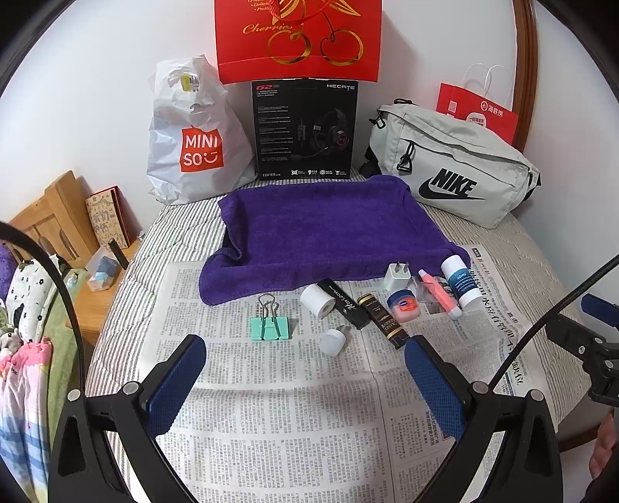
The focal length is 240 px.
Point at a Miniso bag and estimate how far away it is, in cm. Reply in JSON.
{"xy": [193, 135], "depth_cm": 34.9}
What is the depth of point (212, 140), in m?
0.355
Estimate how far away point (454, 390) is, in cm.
6.2
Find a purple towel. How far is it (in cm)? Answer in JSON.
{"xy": [329, 224], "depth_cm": 39.2}
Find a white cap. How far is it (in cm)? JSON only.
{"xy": [333, 342], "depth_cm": 23.7}
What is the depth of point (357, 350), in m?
0.247
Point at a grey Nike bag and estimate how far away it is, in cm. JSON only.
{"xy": [452, 170], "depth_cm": 37.3}
